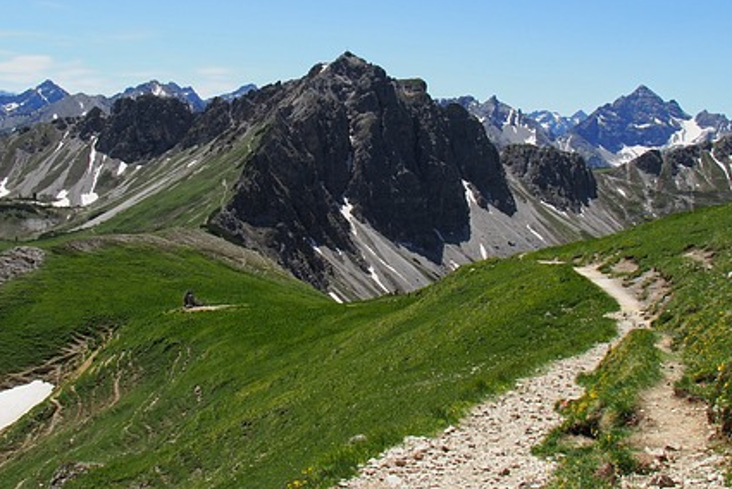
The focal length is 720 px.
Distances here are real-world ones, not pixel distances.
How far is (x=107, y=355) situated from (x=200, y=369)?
67.1 ft

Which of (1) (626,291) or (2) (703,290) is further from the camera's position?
(1) (626,291)

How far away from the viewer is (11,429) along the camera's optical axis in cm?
6259

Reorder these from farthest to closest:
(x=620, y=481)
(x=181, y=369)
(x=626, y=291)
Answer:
1. (x=181, y=369)
2. (x=626, y=291)
3. (x=620, y=481)

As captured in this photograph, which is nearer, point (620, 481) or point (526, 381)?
point (620, 481)

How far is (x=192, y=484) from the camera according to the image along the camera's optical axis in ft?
97.9

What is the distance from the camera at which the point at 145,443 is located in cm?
4682

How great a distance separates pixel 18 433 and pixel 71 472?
25941 millimetres

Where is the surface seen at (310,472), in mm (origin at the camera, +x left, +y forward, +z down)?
(1453, 18860, 6000)

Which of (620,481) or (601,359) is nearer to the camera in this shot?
(620,481)

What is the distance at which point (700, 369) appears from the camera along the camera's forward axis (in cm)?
2098

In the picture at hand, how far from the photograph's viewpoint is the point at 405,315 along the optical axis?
159 ft

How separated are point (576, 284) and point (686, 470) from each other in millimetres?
23865

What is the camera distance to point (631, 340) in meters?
26.8

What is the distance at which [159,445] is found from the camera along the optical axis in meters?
43.0

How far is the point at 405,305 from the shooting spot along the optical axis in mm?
60257

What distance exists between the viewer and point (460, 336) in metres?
35.5

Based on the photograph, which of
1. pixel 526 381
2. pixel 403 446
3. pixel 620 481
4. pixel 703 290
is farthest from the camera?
pixel 703 290

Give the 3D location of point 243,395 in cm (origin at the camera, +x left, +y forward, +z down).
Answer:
(776, 4546, 957)

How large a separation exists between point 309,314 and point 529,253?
21.5 meters

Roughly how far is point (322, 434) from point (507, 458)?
1016 centimetres

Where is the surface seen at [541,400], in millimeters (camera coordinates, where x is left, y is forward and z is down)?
(-5564, 22949, 4959)

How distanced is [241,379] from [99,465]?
12.9 m
